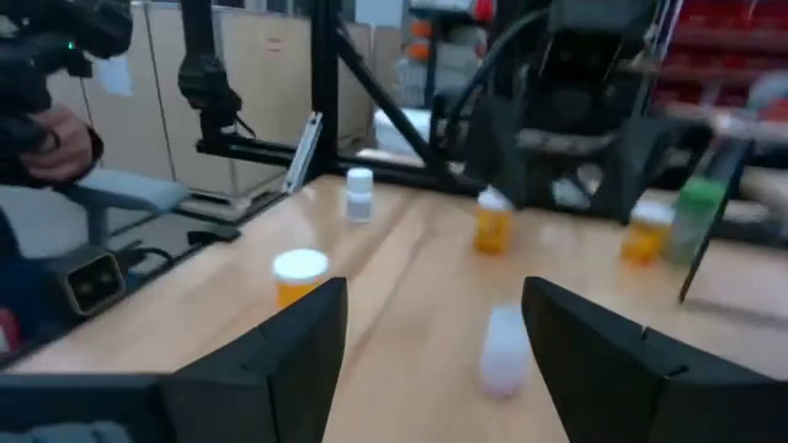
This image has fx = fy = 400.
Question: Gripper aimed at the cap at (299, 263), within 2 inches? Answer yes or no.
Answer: No.

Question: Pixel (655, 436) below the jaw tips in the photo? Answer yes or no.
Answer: Yes.

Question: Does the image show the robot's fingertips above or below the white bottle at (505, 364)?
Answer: Above.

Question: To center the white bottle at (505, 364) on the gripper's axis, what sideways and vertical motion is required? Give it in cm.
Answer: right by 6.7 and down by 13.9

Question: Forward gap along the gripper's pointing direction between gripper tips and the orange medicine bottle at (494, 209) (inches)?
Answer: 13.7

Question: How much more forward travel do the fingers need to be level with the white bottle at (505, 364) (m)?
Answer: 0.136

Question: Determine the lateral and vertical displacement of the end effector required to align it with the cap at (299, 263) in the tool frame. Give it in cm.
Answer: left by 8.9 and down by 8.6

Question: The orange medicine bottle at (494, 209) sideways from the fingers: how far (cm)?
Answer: right by 10.2

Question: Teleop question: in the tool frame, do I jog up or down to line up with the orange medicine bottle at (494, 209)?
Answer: down

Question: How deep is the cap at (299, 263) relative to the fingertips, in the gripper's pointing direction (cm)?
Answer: 19.2

